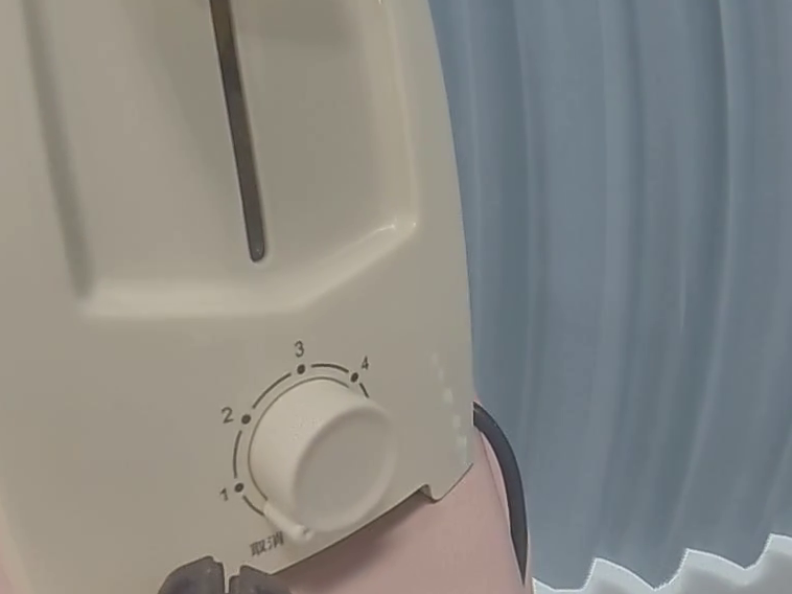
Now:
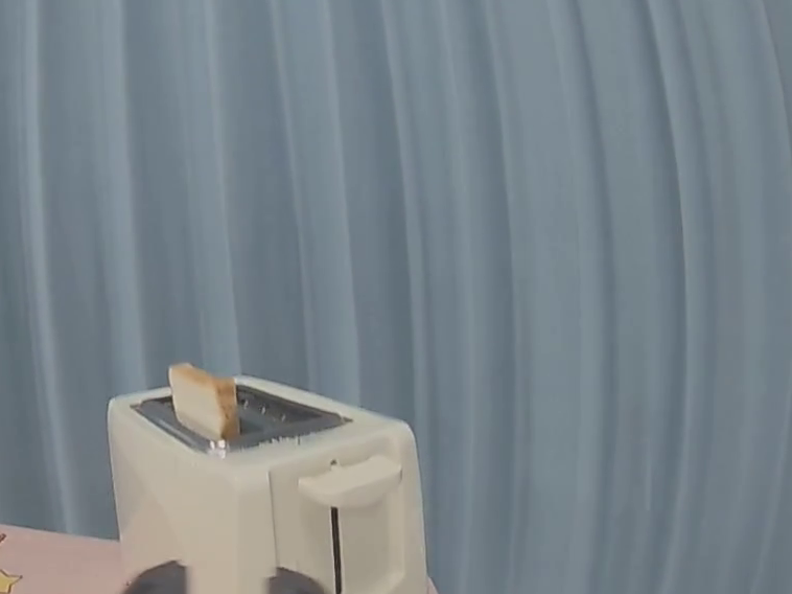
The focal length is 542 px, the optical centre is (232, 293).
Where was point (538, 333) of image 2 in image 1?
[552, 110]
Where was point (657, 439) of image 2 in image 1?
[694, 245]
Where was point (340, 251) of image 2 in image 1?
hidden
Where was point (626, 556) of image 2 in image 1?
[656, 386]
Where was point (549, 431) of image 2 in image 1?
[568, 231]
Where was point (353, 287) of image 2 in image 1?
hidden
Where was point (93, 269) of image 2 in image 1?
hidden
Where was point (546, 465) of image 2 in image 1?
[566, 273]
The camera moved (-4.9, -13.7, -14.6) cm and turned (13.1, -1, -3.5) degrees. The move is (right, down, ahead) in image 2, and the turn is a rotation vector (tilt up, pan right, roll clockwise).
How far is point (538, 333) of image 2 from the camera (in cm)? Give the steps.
Same point in image 1: (552, 110)
Lens distortion: too large to triangulate
Depth ≈ 83.9 cm
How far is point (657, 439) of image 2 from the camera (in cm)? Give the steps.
Same point in image 1: (694, 245)
Lens distortion: too large to triangulate
Depth ≈ 78.1 cm
